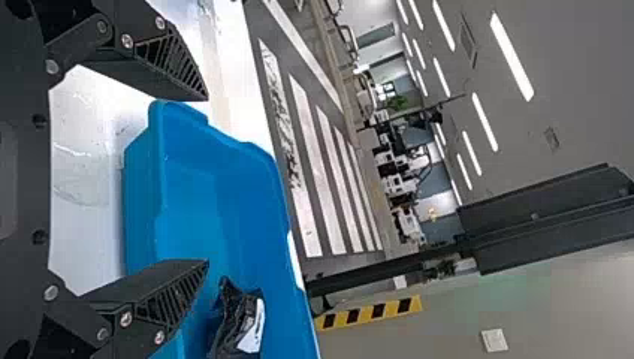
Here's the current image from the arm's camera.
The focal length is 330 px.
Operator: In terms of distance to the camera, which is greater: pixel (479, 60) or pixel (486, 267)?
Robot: Pixel (479, 60)
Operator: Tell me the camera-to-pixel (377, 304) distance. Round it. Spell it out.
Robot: Eight feet
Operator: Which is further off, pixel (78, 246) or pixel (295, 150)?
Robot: Pixel (295, 150)
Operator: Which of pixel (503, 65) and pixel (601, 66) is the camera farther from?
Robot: Pixel (503, 65)
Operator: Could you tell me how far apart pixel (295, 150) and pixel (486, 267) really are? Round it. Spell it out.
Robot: Seven feet
